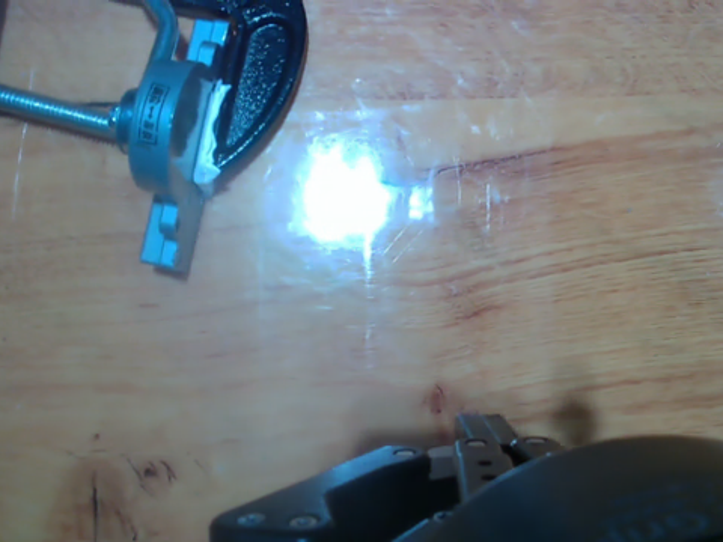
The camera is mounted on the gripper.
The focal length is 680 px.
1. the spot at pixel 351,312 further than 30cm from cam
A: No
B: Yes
B
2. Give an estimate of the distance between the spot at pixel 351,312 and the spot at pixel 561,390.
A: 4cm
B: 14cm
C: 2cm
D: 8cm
B
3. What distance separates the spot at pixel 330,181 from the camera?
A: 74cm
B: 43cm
B
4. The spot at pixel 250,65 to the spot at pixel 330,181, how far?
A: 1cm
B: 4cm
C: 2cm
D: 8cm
D
